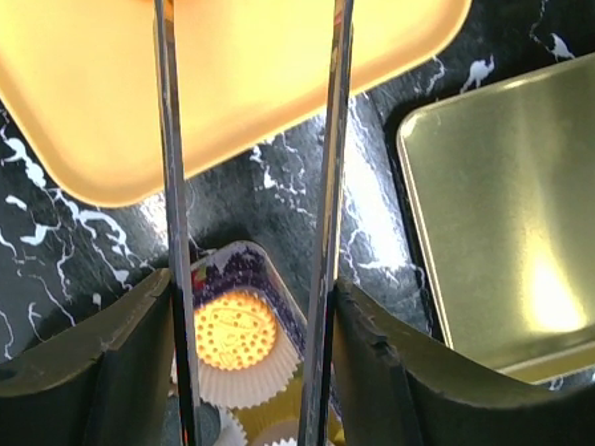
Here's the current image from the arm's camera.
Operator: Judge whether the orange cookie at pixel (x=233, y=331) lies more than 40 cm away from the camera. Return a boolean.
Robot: false
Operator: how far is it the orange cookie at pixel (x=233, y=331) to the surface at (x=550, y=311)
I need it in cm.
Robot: roughly 18.6 cm
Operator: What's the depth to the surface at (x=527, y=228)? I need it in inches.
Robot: 11.6 in, roughly.
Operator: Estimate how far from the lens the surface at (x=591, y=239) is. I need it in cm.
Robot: The camera is 30.1 cm from the surface at (x=591, y=239).
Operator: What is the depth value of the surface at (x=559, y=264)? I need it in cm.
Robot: About 30.4 cm from the camera.
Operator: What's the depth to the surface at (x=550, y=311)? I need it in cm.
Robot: 31.3 cm, roughly.
